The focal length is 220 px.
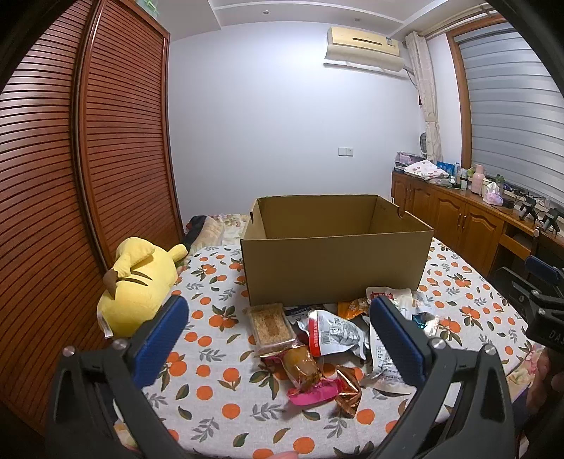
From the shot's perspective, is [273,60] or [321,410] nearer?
[321,410]

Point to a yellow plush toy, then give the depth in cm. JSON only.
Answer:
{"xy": [138, 286], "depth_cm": 47.2}

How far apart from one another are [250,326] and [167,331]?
24.1cm

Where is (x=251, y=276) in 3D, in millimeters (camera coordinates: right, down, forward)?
(-41, 61, 312)

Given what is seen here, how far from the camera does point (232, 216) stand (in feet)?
4.984

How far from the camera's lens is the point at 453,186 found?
1412mm

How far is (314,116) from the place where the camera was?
6.436 feet

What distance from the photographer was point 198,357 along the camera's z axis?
0.804 ft

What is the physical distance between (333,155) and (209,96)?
4.743ft

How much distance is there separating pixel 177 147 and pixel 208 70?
0.906 m

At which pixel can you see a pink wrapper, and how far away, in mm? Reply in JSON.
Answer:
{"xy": [314, 394], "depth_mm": 184}

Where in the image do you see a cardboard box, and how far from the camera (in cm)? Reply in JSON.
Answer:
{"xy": [335, 268], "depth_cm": 30.8}

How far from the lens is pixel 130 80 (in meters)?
0.634

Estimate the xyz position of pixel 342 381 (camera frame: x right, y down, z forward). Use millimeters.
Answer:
(69, 161, 190)

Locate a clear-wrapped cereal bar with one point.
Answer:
[271, 327]

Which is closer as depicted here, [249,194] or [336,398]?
[336,398]

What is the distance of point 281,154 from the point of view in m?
2.108

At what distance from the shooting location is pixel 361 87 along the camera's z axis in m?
1.819

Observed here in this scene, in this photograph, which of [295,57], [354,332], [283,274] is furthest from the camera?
[295,57]

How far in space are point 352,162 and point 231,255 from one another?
2.067 m

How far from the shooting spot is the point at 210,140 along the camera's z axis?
200.0 centimetres

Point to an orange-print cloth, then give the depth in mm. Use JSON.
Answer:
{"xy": [212, 399], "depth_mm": 187}
